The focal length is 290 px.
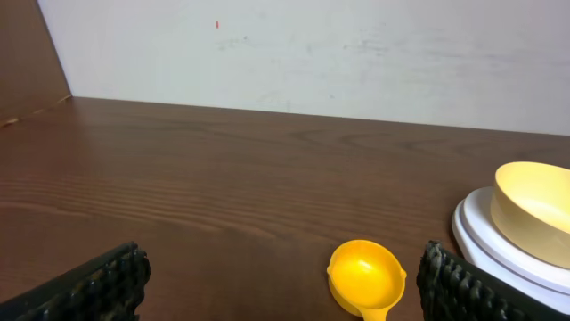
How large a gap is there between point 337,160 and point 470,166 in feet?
0.700

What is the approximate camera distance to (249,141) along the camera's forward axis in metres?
0.497

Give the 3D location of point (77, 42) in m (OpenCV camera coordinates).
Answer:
(-0.423, -0.239, 0.578)

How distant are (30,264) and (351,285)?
0.303 meters

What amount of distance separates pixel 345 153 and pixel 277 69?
0.223 meters

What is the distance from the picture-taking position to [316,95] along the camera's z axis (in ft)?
1.932

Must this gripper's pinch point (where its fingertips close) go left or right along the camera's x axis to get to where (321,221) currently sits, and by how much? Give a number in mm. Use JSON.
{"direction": "right", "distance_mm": 41}

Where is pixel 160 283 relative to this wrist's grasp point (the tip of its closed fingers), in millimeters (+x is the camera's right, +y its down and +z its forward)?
(-115, 78, 167)

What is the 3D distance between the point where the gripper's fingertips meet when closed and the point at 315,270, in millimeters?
202

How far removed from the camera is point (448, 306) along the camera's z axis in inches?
3.29

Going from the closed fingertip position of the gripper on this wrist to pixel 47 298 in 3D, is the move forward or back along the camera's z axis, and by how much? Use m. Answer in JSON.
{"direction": "back", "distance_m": 0.035}

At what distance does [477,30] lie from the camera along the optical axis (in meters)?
0.504

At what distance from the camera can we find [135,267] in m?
0.094

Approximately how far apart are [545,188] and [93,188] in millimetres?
533

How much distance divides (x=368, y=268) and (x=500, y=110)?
497 millimetres

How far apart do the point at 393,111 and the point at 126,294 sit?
0.587 metres

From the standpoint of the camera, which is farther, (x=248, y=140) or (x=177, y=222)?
(x=248, y=140)

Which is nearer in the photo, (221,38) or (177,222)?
(177,222)

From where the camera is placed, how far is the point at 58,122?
1.731 feet

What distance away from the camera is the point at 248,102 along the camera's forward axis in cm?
60.9

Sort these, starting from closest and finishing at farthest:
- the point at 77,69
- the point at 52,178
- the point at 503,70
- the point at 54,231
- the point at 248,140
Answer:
the point at 54,231
the point at 52,178
the point at 248,140
the point at 503,70
the point at 77,69

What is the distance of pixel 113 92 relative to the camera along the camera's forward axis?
626mm

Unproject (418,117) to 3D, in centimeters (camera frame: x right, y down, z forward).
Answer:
(26.9, -8.9, 59.2)

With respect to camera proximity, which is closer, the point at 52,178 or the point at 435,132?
the point at 52,178

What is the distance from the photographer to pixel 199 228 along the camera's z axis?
0.322 metres

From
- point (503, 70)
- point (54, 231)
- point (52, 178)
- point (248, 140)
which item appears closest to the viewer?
point (54, 231)

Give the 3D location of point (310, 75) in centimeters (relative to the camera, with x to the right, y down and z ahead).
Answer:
(4.5, -16.8, 56.9)
